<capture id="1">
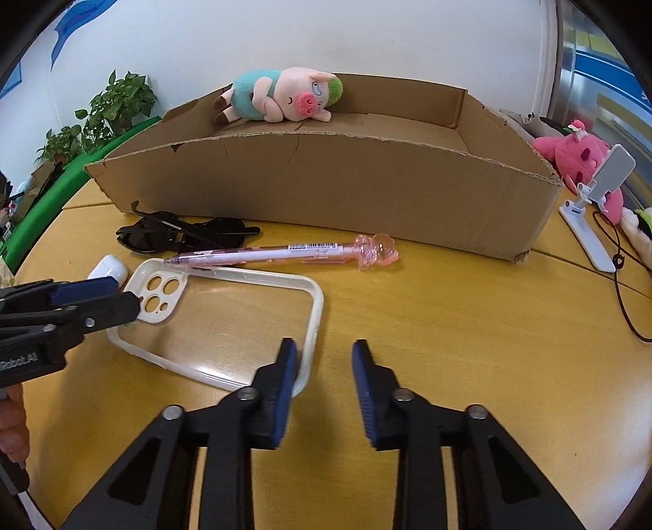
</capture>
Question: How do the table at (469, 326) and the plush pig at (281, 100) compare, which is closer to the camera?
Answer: The table.

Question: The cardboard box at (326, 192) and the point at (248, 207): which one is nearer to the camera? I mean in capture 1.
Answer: The cardboard box at (326, 192).

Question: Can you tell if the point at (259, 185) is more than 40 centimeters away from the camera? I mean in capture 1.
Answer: No.

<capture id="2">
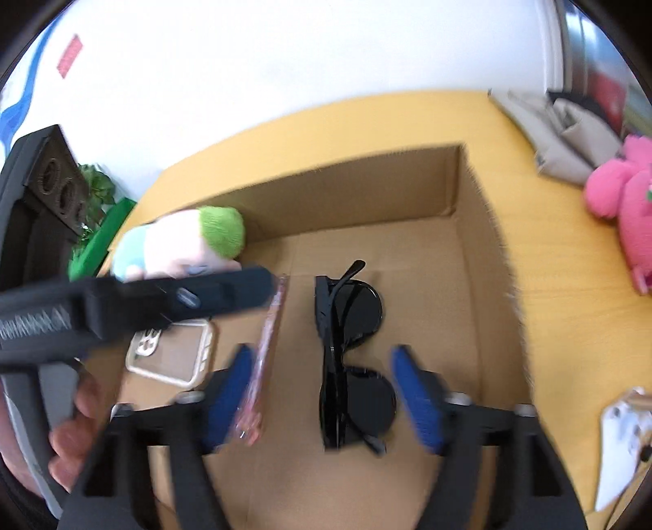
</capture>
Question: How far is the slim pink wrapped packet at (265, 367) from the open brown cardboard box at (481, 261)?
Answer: 17.4 centimeters.

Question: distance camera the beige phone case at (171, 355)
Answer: 21.4 centimeters.

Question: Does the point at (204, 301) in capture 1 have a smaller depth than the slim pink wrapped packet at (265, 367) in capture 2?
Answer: Yes.

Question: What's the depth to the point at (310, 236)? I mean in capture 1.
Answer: 18.4 centimeters.

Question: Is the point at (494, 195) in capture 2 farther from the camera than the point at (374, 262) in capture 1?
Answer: Yes.

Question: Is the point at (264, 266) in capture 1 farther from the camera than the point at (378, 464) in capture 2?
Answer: Yes.

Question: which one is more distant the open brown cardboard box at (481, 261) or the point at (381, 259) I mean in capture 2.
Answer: The point at (381, 259).

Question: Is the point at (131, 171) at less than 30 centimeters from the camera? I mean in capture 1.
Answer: Yes.

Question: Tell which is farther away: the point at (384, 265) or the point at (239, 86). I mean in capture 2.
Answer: The point at (239, 86).

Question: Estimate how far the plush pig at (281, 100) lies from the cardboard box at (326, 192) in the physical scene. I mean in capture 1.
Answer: 27.2 centimeters.

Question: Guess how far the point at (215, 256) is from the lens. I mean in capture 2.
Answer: 18.6 centimeters.

